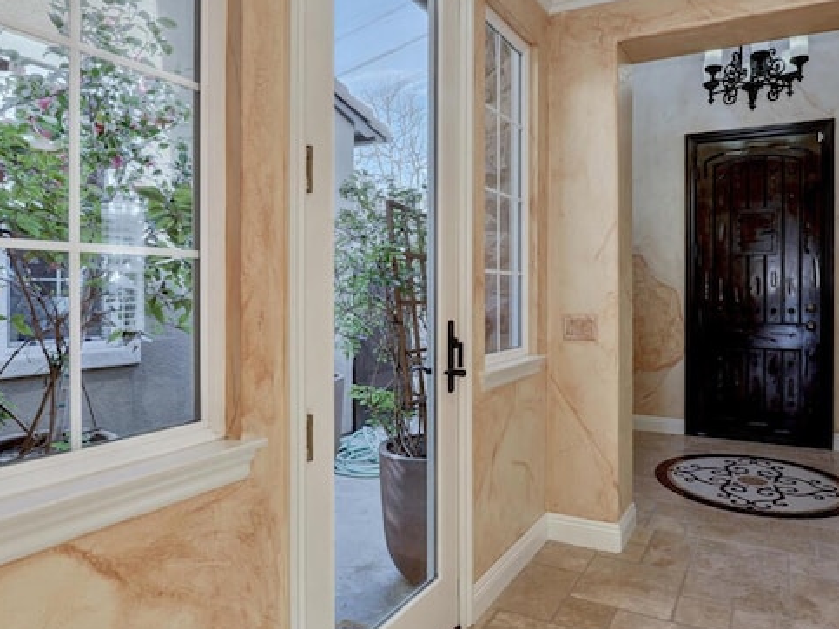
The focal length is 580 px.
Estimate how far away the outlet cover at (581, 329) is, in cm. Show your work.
Edge pixels: (562, 328), (597, 328)
True size ~ 17.3 cm
Size in pixels = 597 - 562 = 35 px
Distance = focal length * true size / size in pixels = 580 * 17.3 / 35 = 286.7 cm
